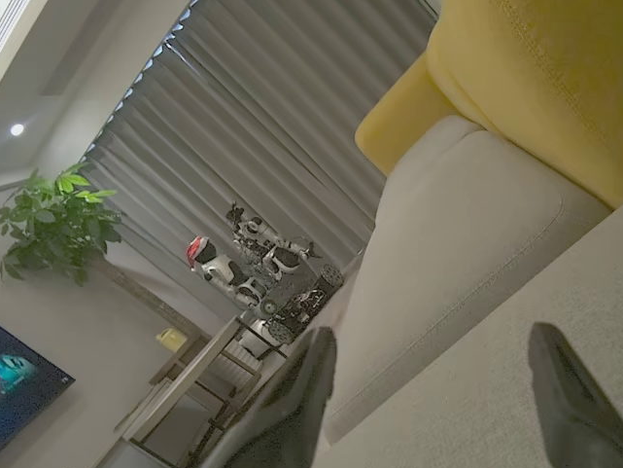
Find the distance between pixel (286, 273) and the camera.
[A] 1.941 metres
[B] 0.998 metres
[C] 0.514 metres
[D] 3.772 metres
D
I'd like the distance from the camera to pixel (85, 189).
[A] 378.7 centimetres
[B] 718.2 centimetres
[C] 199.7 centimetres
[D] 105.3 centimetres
A
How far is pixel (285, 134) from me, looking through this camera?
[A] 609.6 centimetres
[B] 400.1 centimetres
B
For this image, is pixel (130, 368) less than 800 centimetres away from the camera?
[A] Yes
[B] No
A
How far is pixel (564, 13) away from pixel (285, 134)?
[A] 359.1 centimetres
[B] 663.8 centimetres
A
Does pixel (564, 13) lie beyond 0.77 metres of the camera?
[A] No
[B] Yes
A
